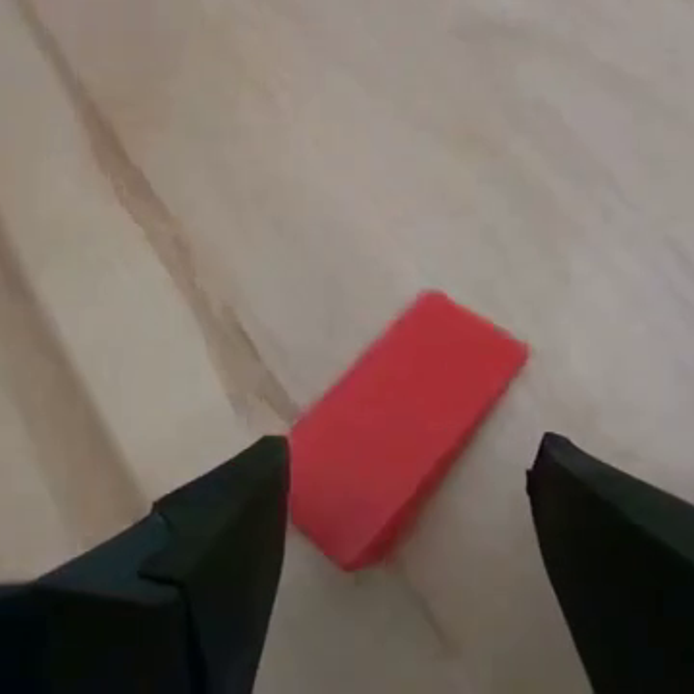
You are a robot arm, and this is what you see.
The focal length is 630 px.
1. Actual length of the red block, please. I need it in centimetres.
6.0 centimeters
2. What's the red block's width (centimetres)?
3.0 centimeters
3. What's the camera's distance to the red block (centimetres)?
13.5 centimeters
